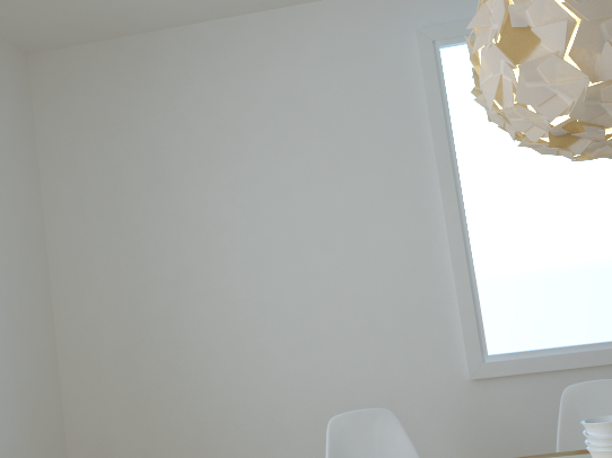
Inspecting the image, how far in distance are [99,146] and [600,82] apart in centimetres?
283

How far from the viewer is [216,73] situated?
4697 mm

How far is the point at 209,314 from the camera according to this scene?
4.63 metres

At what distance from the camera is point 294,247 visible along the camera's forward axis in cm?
460

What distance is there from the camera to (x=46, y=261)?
15.5 ft

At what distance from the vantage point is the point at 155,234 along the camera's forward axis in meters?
4.69

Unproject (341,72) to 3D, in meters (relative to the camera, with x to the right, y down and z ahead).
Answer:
(0.16, -0.72, 4.62)

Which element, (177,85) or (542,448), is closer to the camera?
(542,448)

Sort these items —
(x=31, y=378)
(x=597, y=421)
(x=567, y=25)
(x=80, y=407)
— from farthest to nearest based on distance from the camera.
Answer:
(x=80, y=407)
(x=31, y=378)
(x=597, y=421)
(x=567, y=25)

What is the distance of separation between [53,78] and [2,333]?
1.35 meters

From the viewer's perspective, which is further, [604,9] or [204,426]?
[204,426]

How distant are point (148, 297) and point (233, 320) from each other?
1.38ft

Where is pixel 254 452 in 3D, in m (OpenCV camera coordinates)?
(-0.24, 1.01, 4.56)

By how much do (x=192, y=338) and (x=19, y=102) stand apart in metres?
1.39

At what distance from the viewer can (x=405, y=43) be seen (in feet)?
15.1

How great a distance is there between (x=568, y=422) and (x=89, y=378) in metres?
2.19

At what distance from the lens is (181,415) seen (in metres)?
4.62

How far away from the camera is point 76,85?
15.7 ft

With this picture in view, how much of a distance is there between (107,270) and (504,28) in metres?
2.66

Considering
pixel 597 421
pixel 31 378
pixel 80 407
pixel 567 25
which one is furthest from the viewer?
pixel 80 407

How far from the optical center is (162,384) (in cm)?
464

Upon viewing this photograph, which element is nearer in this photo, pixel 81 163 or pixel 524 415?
pixel 524 415

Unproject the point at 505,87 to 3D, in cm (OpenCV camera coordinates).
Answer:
(52, -37, 266)
